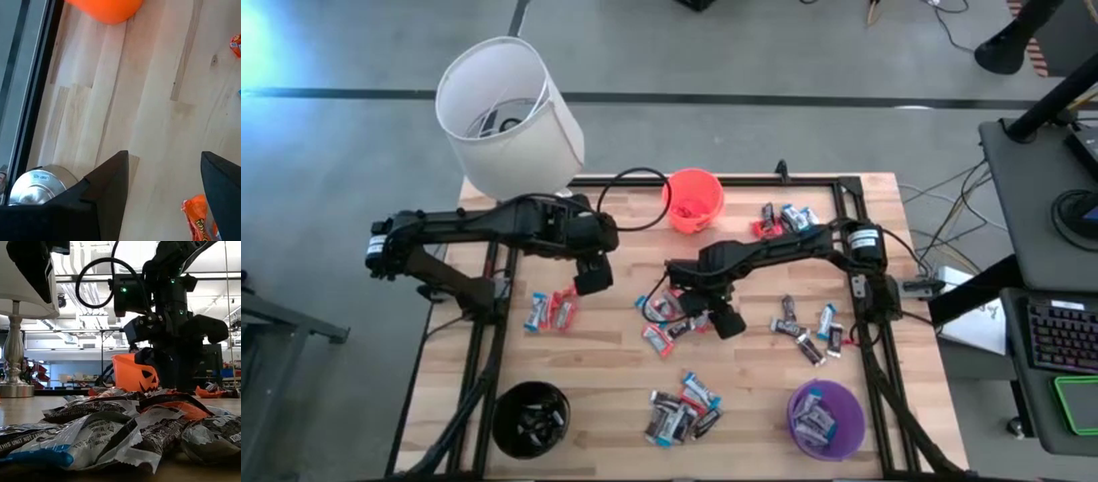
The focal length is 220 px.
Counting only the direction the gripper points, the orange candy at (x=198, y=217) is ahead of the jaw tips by thirteen centimetres.
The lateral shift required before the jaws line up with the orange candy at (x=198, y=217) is six centimetres right.
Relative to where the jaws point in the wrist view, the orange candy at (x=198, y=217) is sixteen centimetres down.
